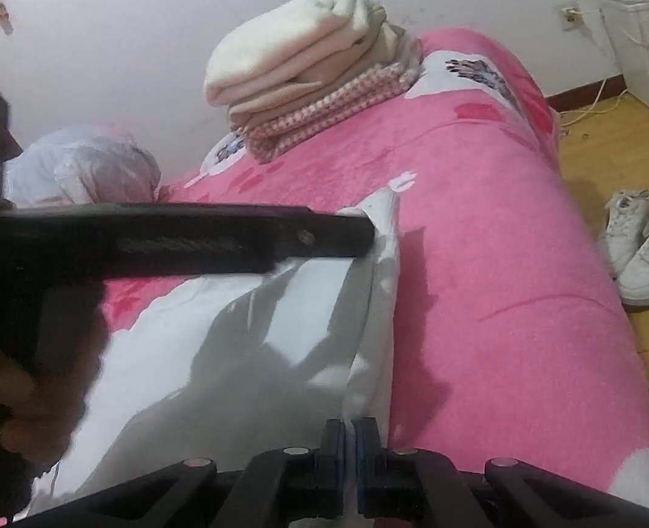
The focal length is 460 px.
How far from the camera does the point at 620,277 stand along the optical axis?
2.228 ft

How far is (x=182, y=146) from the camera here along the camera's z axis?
5.413ft

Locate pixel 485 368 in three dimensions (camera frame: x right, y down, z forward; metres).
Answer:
(0.062, 0.039, 0.165)

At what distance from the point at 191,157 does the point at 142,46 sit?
0.481 m

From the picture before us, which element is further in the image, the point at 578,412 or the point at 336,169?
the point at 336,169

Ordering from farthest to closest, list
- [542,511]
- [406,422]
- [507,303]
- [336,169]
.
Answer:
[336,169], [507,303], [406,422], [542,511]

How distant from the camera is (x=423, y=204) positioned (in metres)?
0.278

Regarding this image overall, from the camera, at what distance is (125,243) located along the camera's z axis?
0.383ft

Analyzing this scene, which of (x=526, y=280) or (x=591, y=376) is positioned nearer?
(x=591, y=376)

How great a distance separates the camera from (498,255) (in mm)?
213

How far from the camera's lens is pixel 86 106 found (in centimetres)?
158.8

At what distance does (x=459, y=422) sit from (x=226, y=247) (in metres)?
0.100

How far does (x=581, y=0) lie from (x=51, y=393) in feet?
5.101

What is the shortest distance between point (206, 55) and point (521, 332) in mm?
1535

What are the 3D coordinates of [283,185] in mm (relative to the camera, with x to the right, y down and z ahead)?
(-42, -81, 466)

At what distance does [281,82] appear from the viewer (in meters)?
0.536

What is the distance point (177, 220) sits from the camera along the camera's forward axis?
4.96 inches

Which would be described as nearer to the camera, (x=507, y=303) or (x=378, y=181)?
(x=507, y=303)

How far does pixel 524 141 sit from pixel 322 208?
17.3 cm

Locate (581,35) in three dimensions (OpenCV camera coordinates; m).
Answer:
(0.783, -0.755, 1.150)

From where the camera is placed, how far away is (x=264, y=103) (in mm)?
549

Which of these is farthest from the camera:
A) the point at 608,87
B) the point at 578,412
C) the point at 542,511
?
the point at 608,87

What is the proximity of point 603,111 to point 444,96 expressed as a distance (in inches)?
44.48
